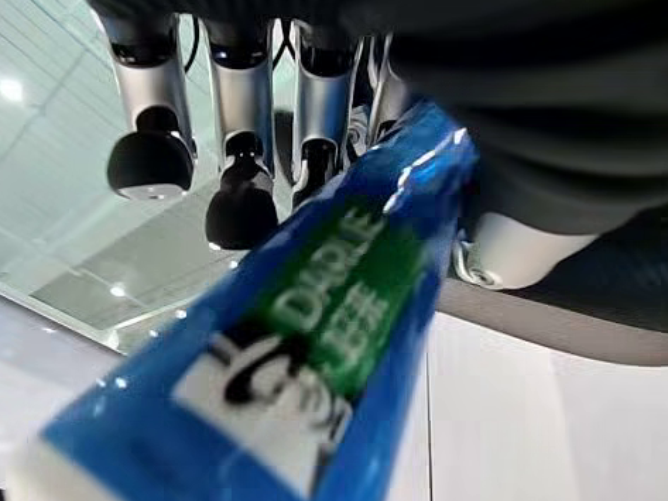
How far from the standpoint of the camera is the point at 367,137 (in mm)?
153

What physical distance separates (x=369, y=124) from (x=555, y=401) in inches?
42.60

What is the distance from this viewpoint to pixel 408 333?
0.07m

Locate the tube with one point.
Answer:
(314, 346)

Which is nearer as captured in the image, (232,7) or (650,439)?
(232,7)

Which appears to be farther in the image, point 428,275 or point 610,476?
point 610,476

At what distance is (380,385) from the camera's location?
0.213ft

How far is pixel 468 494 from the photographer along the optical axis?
2.636 feet

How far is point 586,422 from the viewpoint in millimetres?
983

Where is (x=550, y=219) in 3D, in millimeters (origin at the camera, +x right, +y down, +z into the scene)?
(35, -5, 74)

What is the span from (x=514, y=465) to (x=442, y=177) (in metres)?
0.97

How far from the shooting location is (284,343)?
0.197 ft

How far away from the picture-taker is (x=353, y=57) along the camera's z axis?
0.393 ft

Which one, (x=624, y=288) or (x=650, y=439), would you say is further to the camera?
(x=650, y=439)

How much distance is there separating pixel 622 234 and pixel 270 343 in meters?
0.14

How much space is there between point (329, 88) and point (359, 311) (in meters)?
0.08

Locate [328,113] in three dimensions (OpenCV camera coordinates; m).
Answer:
(-0.002, -0.043, 0.139)

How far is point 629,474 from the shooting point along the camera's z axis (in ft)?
3.01
